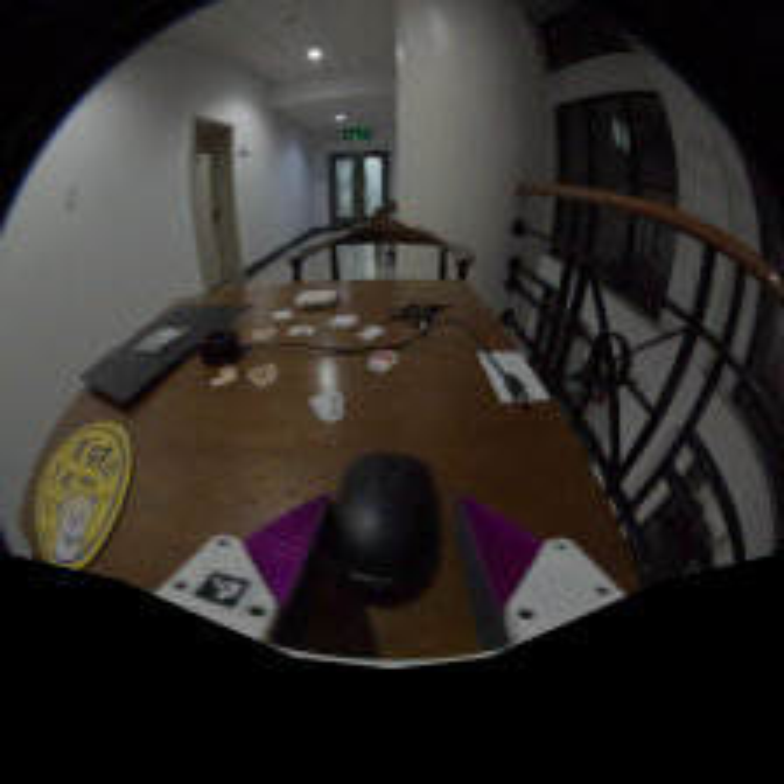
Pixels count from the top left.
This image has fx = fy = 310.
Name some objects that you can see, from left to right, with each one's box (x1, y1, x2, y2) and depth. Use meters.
black laptop: [80, 304, 252, 406], 0.376 m
small sticker: [136, 329, 189, 354], 0.407 m
black power adapter: [200, 329, 242, 368], 0.347 m
small sticker: [210, 368, 238, 388], 0.334 m
small sticker: [248, 364, 276, 388], 0.334 m
wooden chair: [287, 217, 476, 284], 1.150 m
white box: [294, 290, 340, 308], 0.493 m
small sticker: [308, 392, 343, 424], 0.289 m
small sticker: [368, 350, 399, 374], 0.357 m
white paper: [476, 350, 550, 402], 0.358 m

